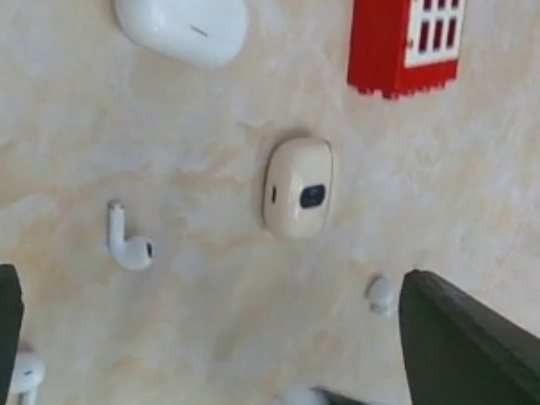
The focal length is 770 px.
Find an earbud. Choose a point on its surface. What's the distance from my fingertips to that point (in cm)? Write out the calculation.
Where the fingertips would meet: pixel (203, 289), depth ~ 14.9 cm
Earbud: pixel (130, 250), depth ~ 33.4 cm
Forward = object depth - fingertip depth = 33.4 - 14.9 = 18.5 cm
Right of the fingertips ~ -3.1 cm
Down from the fingertips ~ 0.7 cm
Total distance = sqrt(forward**2 + right**2 + down**2) = sqrt(18.5**2 + (-3.1)**2 + 0.7**2) = 18.8 cm
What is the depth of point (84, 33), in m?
0.301
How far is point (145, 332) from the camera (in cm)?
36.8
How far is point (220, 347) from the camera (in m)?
0.410
